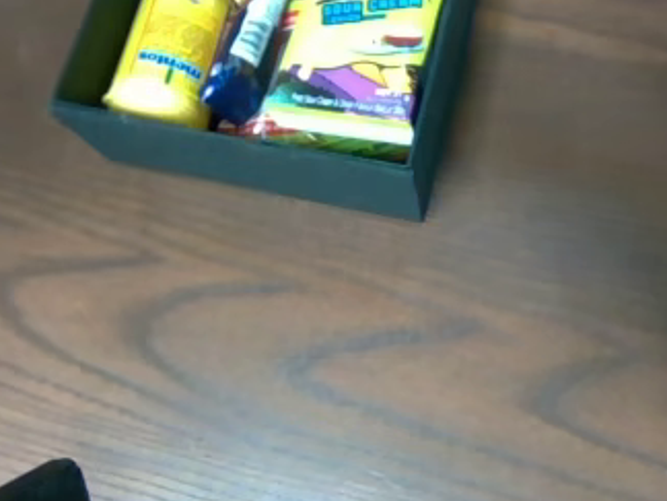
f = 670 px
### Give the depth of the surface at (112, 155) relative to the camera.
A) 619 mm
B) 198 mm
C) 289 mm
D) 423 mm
D)

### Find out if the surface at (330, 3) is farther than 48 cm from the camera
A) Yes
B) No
B)

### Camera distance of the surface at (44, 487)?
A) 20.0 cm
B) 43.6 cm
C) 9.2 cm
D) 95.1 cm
C)

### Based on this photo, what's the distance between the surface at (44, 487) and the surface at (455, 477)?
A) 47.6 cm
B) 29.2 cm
B)

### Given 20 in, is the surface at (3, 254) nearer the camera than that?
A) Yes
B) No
A)

